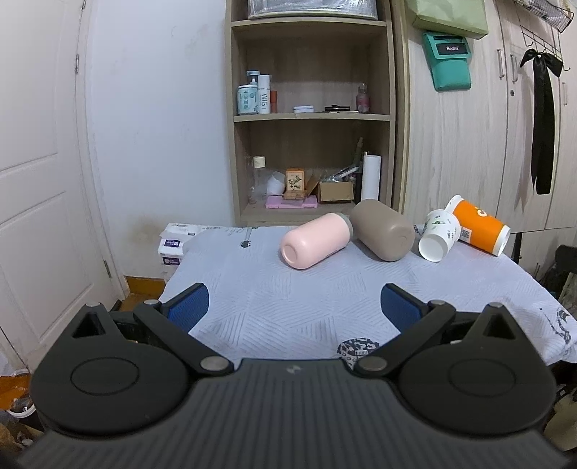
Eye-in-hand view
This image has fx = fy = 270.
Which is closer: the white leaf-print paper cup located at (437,236), the cloth-covered table located at (289,307)? Use a full sentence.
Answer: Between the white leaf-print paper cup located at (437,236) and the cloth-covered table located at (289,307), the one more in the foreground is the cloth-covered table.
distance camera the taupe cup located at (383,231)
Give it in centimetres. A rough figure will do. Use a full sentence.
Answer: The depth at the taupe cup located at (383,231) is 38 cm.
The pink cup located at (315,240) is less than 80 cm from camera, true?
Answer: Yes
what depth is the orange paper cup located at (481,227) at
Give it in centimetres. A rough figure will do. Use a full sentence.
Answer: The distance from the camera to the orange paper cup located at (481,227) is 41 cm.
Please identify which of pixel (182,219) and pixel (235,187) is nearest the camera. Use a full sentence.
Answer: Between pixel (235,187) and pixel (182,219), the nearer to the camera turns out to be pixel (235,187).
Compare the depth of pixel (379,329) and pixel (135,411); which is closer to the camera? Use a full sentence.
Answer: In the depth comparison of pixel (379,329) and pixel (135,411), the closer one is pixel (135,411).
Pick the farther one: pixel (393,66) or pixel (87,286). Use a full sentence.
Answer: In terms of distance to the camera, between pixel (393,66) and pixel (87,286) the larger belongs to pixel (87,286).
